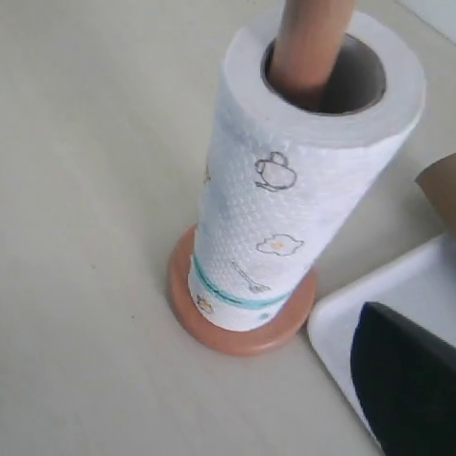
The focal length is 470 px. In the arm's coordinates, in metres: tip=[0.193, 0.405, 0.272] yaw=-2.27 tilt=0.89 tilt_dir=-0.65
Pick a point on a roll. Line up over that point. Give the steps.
Roll: pixel (290, 170)
Spot straight below the gripper: (183, 434)
Gap right in the image ≈ 0.044 m
Gap up in the image ≈ 0.071 m
Image right, in the arm's axes = (cos(yaw), sin(yaw)) = (cos(-2.27), sin(-2.27)) = (-0.644, -0.765)
Image up, in the arm's axes = (-sin(yaw), cos(yaw)) = (0.765, -0.644)
Move = gap right · image right + gap up · image up = 0.044 · (-0.644, -0.765) + 0.071 · (0.765, -0.644) = (0.026, -0.079) m
Goal = tip + move = (0.193, 0.405) + (0.026, -0.079) = (0.219, 0.326) m
Distance to move = √(0.026² + (-0.079)²) = 0.083 m
Lined up already (within 0.02 m)? 0.083 ≥ 0.02, so no
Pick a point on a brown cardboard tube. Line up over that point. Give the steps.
Brown cardboard tube: pixel (448, 182)
Spot straight below the gripper: (183, 434)
Gap right in the image ≈ 0.228 m
Gap up in the image ≈ 0.192 m
Image right, in the arm's axes = (cos(yaw), sin(yaw)) = (cos(-2.27), sin(-2.27)) = (-0.644, -0.765)
Image up, in the arm's axes = (-sin(yaw), cos(yaw)) = (0.765, -0.644)
Move = gap right · image right + gap up · image up = 0.228 · (-0.644, -0.765) + 0.192 · (0.765, -0.644) = (0.000, -0.298) m
Goal = tip + move = (0.193, 0.405) + (0.000, -0.298) = (0.193, 0.107) m
Distance to move = √(0.000² + (-0.298)²) = 0.298 m
Lined up already (within 0.02 m)? 0.298 ≥ 0.02, so no
